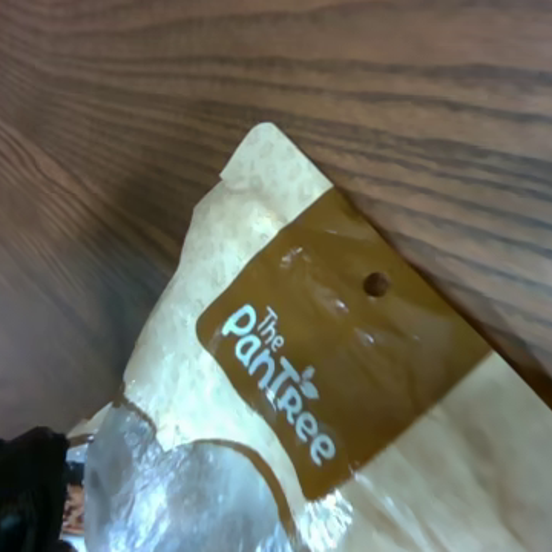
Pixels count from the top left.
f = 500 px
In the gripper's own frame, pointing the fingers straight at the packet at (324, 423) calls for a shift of 0.1 cm to the left and 3.1 cm down.
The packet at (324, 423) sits 5.4 cm from the gripper's fingertips.
